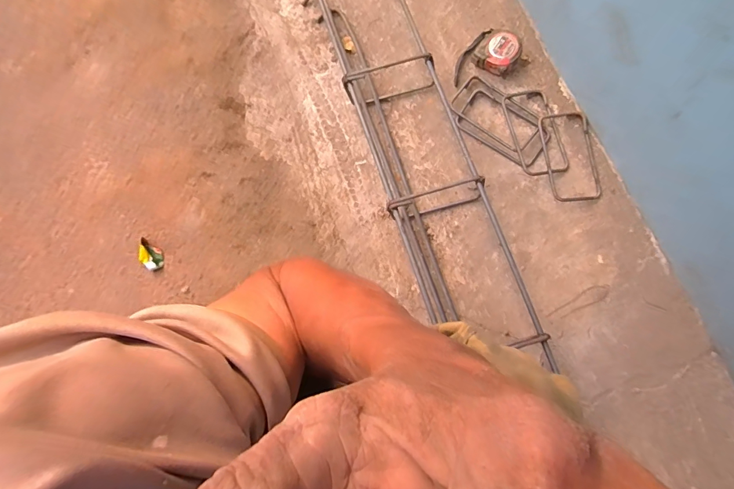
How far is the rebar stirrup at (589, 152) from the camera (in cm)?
63.5
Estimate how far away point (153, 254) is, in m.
0.609
